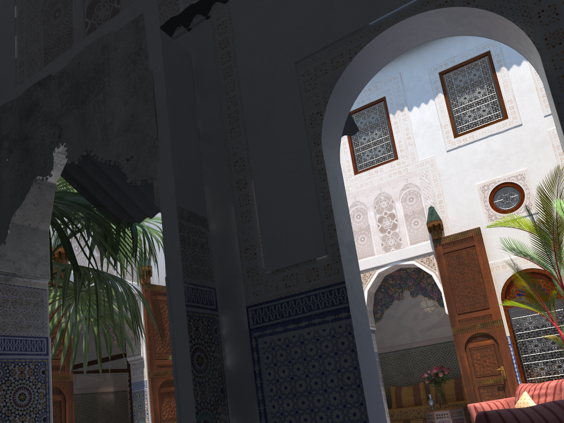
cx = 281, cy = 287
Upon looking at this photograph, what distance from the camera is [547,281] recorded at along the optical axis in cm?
544

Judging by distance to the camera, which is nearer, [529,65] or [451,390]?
[529,65]

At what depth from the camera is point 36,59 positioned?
2.83 m

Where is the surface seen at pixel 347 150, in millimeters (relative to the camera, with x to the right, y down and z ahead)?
(945, -1968, 6926)

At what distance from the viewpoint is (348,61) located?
1.74 meters

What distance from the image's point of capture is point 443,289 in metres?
5.93

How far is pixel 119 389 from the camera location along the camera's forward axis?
899cm

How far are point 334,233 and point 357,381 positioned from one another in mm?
510

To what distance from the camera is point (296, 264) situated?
1747 mm

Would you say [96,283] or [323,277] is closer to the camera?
[323,277]

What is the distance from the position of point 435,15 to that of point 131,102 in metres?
1.15

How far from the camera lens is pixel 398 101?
6.62 m

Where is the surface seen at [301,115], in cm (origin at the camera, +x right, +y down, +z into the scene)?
(7, -65, 181)

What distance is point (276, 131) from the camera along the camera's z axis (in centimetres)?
186

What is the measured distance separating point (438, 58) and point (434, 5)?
549cm

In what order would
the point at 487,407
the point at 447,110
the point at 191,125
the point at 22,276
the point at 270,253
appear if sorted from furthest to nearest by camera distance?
the point at 447,110
the point at 487,407
the point at 22,276
the point at 191,125
the point at 270,253

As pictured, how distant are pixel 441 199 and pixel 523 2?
488 cm

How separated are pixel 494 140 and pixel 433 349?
145 inches

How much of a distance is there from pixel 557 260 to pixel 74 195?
418 cm

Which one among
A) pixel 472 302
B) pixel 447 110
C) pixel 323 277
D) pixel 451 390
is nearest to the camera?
pixel 323 277

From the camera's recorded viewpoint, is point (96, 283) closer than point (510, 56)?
Yes

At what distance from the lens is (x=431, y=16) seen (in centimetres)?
147

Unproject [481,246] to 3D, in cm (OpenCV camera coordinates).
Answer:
(239, -49, 577)
